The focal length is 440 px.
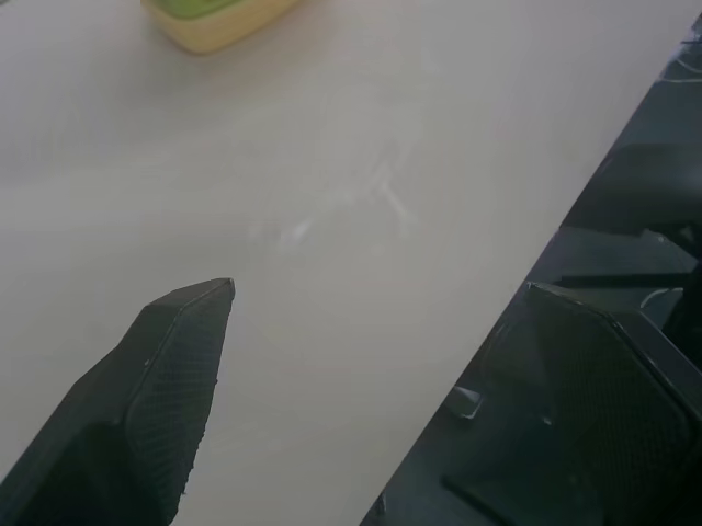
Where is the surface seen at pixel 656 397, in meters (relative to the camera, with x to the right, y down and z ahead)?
(0.044, 0.019, 0.061)

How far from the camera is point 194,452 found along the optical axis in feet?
0.26

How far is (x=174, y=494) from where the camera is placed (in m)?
0.07

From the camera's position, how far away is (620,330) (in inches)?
2.77

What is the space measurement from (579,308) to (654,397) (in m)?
0.02

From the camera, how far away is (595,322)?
0.07 m

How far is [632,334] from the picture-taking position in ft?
0.23

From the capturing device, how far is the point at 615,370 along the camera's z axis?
6.9 cm

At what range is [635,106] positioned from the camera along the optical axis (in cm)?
34.0

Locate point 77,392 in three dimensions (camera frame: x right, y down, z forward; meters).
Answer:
(-0.039, 0.018, 0.061)

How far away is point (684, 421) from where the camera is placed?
0.06 metres

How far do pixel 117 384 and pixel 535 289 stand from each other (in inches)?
3.28

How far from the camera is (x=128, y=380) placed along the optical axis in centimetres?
6.1

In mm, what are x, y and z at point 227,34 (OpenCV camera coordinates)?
(-92, -173, 321)

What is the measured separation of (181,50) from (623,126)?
35.7 cm
